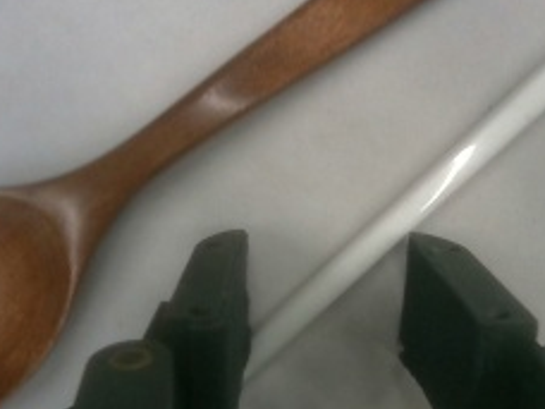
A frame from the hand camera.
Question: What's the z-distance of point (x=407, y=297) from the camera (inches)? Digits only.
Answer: 3.5

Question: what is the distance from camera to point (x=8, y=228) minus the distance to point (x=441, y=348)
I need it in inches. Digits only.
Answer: 0.9

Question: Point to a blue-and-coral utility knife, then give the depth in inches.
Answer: not in view

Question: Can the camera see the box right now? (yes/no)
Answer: no

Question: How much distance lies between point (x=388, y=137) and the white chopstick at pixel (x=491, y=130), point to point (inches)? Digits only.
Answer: 0.8

